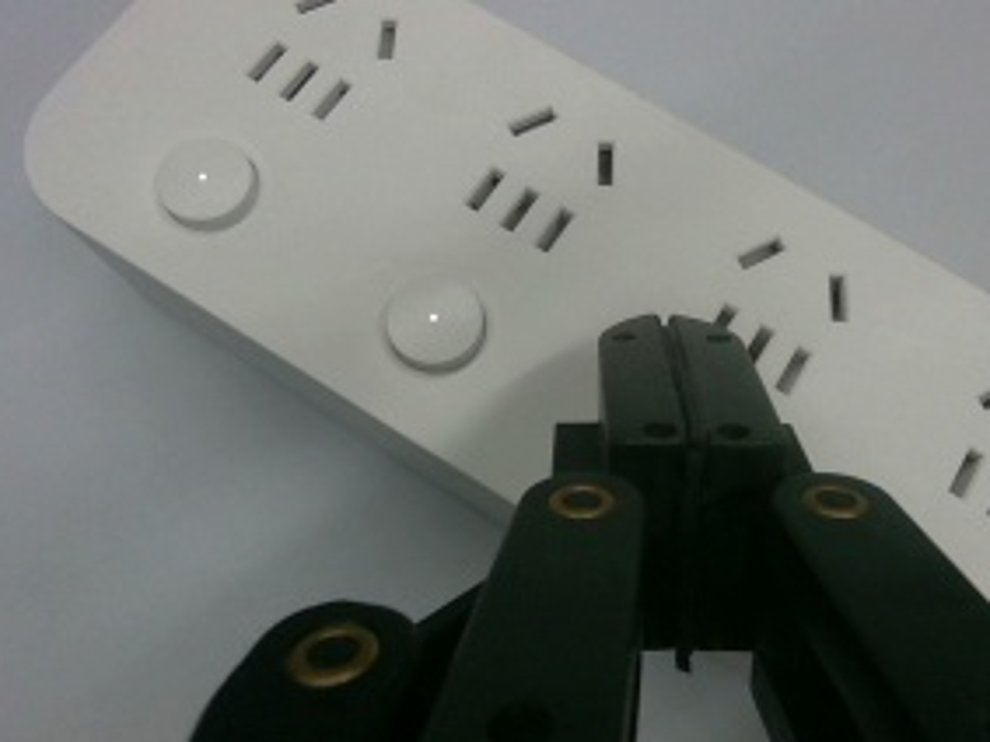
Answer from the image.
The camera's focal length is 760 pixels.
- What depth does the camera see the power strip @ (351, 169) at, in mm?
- 117 mm
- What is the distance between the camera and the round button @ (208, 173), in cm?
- 11 cm
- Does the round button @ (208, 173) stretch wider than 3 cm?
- no
